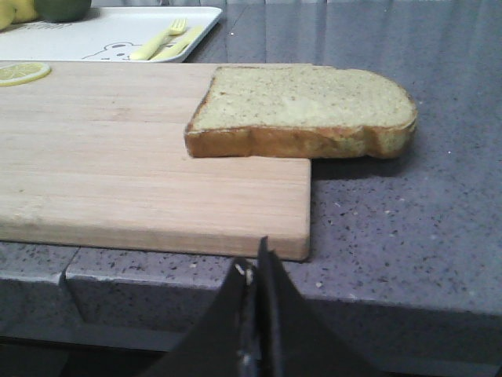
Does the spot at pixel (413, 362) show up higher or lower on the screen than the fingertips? Lower
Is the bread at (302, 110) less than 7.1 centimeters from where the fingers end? No
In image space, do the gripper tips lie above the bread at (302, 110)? No
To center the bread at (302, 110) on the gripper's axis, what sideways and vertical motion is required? 3.0 centimeters right, then 2.5 centimeters up
